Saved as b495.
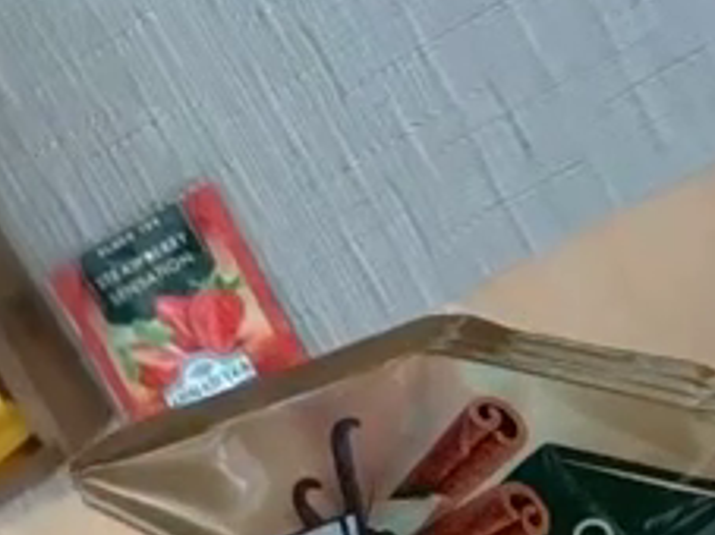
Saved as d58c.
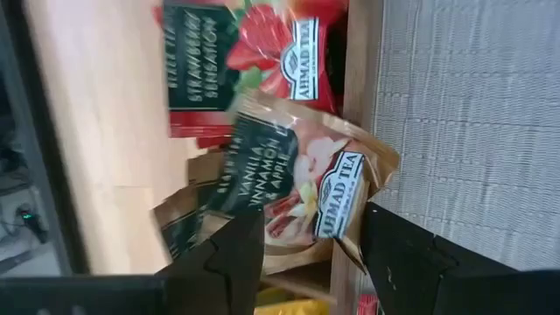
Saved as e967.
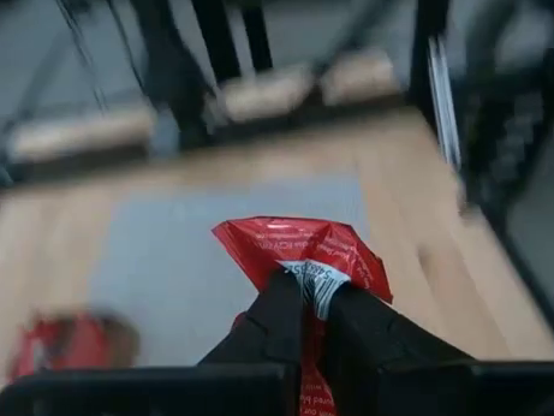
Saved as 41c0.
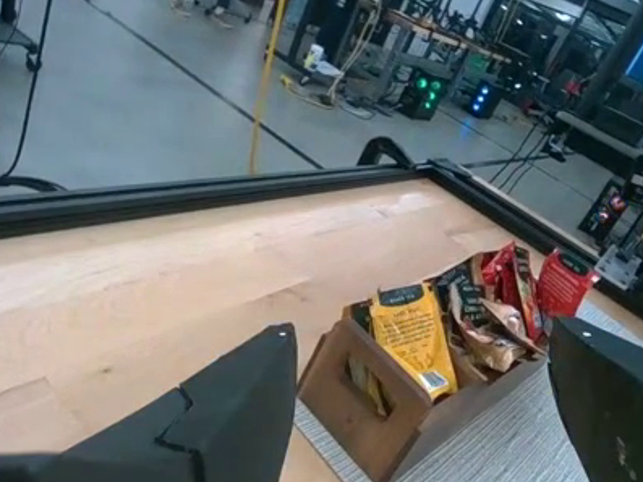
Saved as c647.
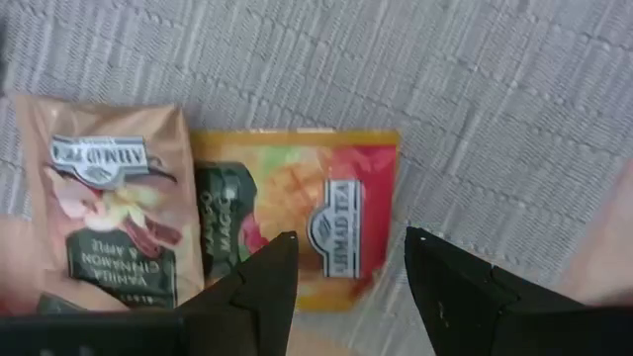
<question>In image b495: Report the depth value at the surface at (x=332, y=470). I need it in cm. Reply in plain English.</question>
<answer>About 9.6 centimeters.</answer>
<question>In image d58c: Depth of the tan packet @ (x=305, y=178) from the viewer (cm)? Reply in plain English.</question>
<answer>Approximately 11.2 centimeters.</answer>
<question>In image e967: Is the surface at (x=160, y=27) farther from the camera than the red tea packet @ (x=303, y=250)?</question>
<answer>yes</answer>
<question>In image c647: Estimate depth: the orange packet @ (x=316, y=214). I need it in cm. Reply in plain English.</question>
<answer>I'd estimate 11.1 centimeters.</answer>
